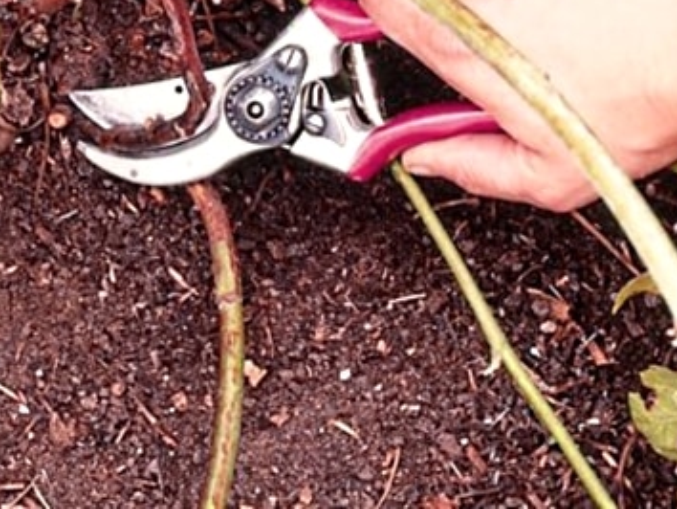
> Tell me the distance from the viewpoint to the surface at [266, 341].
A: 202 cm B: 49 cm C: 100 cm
C
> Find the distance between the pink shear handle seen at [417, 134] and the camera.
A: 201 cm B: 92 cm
B
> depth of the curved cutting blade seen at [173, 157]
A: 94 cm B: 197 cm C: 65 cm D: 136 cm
A
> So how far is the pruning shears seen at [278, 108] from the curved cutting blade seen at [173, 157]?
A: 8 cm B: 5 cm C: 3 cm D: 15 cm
B
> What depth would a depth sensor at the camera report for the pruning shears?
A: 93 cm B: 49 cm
A
